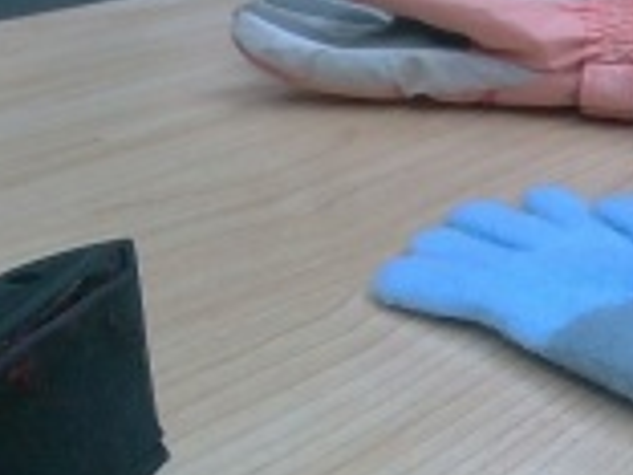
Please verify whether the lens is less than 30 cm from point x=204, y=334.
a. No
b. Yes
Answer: b
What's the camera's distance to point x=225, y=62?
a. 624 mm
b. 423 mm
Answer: b
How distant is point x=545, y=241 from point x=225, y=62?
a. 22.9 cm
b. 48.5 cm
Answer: a
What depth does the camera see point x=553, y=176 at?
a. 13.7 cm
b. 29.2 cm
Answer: b
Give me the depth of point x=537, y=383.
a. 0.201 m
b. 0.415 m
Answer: a
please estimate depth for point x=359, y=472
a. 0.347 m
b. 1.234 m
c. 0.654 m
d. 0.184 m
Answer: d
